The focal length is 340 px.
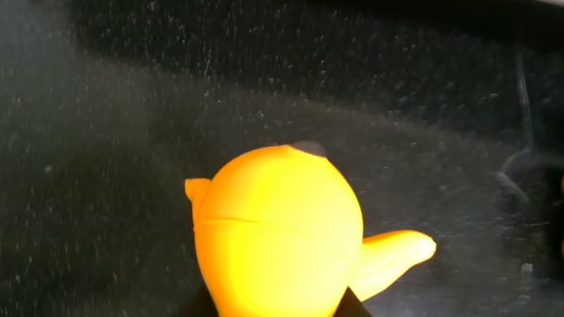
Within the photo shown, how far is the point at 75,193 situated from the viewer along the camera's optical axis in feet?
0.67

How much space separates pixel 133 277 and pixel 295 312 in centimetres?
15.7

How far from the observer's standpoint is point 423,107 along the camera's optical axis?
0.26 metres

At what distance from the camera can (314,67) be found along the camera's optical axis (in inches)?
10.10

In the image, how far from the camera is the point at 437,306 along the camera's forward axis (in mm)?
208

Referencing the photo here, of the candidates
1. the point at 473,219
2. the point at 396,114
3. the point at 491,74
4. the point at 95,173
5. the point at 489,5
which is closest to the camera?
the point at 95,173

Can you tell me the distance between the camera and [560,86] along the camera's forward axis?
0.28 m

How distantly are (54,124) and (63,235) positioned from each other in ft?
0.25

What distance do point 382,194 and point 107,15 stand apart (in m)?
0.24

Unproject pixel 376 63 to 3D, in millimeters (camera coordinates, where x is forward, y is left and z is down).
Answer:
(263, -70, -71)

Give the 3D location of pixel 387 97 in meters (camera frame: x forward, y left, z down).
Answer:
(0.254, -0.075, -0.044)

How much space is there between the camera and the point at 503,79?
27.1 cm

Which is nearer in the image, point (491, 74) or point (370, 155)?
point (370, 155)

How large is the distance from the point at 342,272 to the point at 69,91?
0.23m

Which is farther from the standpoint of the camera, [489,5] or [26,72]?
[489,5]

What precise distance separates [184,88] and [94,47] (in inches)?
2.95

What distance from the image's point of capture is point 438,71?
267mm

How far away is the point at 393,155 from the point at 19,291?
9.59 inches

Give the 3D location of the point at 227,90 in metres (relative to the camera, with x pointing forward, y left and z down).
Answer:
(0.242, 0.039, -0.048)

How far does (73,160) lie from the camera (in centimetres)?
21.0

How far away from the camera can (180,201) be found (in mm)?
210

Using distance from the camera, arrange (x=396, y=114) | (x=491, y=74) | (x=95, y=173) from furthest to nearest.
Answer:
(x=491, y=74)
(x=396, y=114)
(x=95, y=173)
